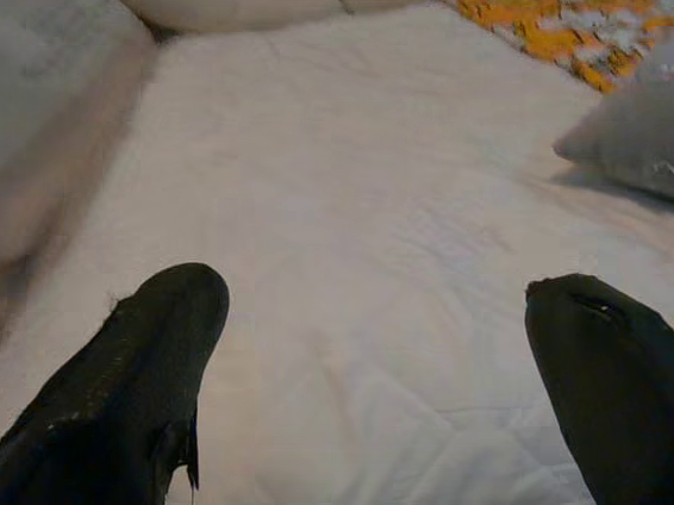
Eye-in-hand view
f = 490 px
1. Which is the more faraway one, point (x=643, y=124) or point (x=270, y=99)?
Point (x=270, y=99).
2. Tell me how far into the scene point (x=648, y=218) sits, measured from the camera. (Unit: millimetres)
~479 millimetres.
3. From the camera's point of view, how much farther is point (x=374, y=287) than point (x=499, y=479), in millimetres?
~96 millimetres.
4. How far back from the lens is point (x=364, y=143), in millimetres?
~664 millimetres.
